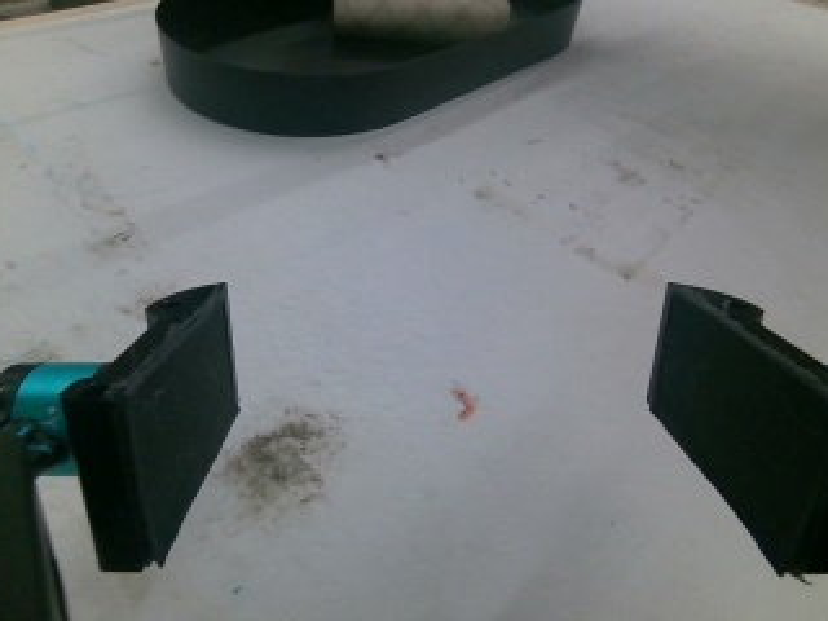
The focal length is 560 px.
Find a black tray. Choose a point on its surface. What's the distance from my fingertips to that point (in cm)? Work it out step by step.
Where the fingertips would meet: pixel (441, 347), depth ≈ 11.4 cm
Black tray: pixel (270, 73), depth ≈ 24.6 cm
Forward = object depth - fingertip depth = 24.6 - 11.4 = 13.2 cm
Right of the fingertips ≈ -6.4 cm
Down from the fingertips ≈ -11.2 cm
Straight-line distance = √(forward² + right² + down²) = √(13.2² + (-6.4)² + (-11.2)²) = 18.5 cm
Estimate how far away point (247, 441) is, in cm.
15.3
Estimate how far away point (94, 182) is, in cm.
23.1
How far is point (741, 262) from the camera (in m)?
0.227
